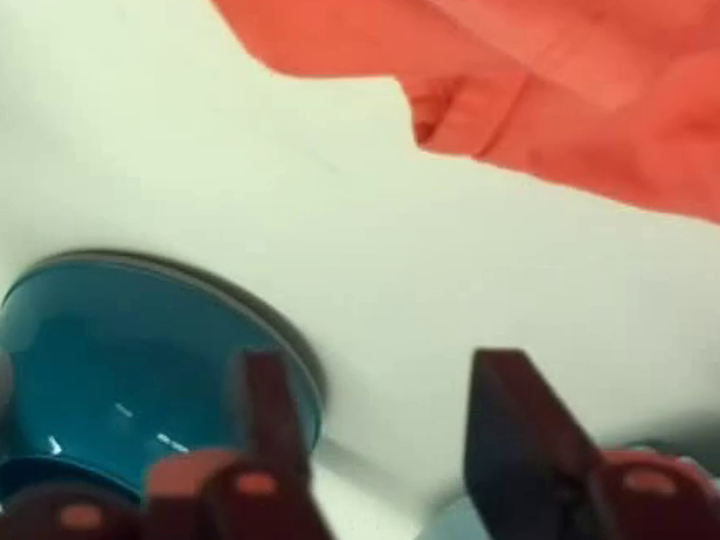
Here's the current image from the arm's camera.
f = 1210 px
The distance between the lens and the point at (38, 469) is 39.7 cm.
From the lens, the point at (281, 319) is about 40.5 cm away.
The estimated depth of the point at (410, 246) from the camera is 36.1 cm.
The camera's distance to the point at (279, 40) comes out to 28.2 cm.
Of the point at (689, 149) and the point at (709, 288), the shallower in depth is the point at (689, 149).
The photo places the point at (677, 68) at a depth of 27.7 cm.
